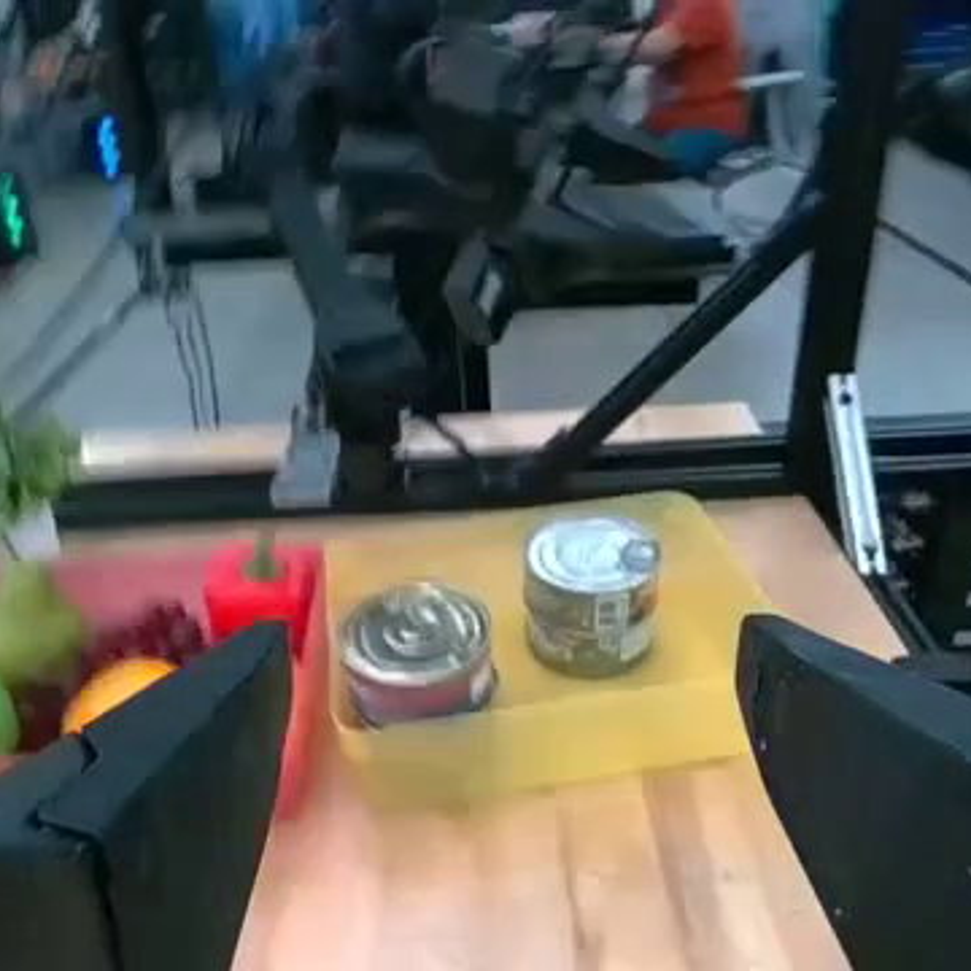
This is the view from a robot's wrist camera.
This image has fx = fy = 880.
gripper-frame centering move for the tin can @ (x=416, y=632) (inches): left by 0.8, down by 6.8
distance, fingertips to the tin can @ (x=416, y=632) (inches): 14.2
